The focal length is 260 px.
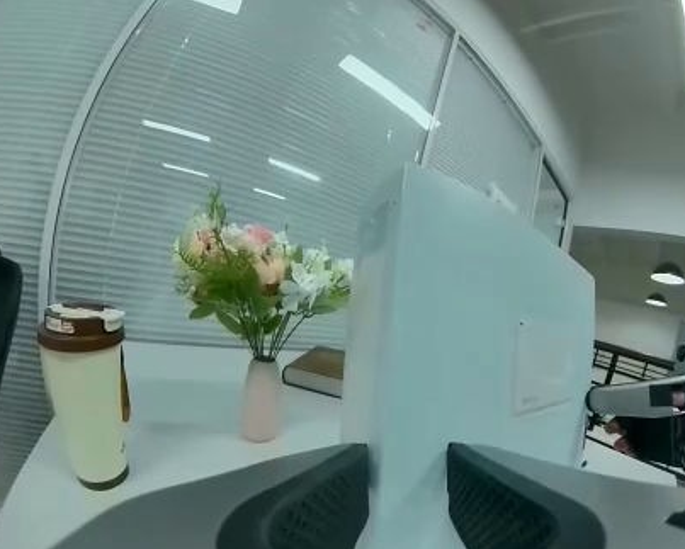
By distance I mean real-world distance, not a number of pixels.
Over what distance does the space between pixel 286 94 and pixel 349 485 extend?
0.990m

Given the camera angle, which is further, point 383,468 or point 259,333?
point 259,333

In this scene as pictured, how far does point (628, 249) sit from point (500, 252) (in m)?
4.845

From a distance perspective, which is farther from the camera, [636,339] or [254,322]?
[636,339]

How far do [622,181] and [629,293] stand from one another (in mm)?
2404

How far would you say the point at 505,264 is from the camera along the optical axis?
119mm

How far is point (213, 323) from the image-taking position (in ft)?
2.510

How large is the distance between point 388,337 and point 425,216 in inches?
2.36

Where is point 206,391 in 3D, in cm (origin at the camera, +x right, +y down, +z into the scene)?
(-28.3, 22.1, 47.7)

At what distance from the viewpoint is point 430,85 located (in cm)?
105.6

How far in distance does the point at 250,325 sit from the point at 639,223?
3.330 meters

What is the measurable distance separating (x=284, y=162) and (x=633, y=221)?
315.5 cm

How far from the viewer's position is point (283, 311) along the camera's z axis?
14.97 inches

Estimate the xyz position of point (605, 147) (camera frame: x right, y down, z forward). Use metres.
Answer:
(2.875, -1.693, 1.934)

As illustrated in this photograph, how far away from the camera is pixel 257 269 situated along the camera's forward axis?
313 millimetres

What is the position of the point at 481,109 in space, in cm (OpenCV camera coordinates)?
(72.8, -98.6, 124.8)

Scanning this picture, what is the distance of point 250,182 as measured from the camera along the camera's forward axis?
0.781 metres

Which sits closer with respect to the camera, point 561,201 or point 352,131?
point 352,131

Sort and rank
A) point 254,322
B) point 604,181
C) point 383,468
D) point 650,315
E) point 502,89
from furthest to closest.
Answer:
point 650,315 > point 604,181 > point 502,89 > point 254,322 > point 383,468

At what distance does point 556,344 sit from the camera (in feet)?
0.400

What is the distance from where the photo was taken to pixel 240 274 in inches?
12.18

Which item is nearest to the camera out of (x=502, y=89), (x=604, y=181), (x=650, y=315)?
(x=502, y=89)

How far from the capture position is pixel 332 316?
3.090 feet
